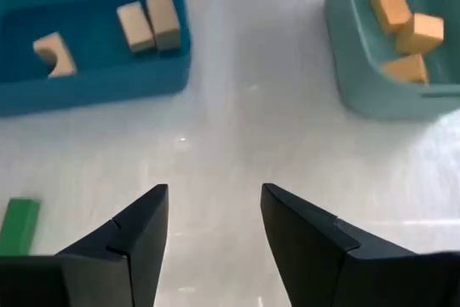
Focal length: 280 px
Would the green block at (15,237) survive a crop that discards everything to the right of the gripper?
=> yes
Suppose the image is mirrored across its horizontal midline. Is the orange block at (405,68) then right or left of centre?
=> right
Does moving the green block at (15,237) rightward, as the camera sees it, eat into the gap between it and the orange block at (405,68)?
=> yes
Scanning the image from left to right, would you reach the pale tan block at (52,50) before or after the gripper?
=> before
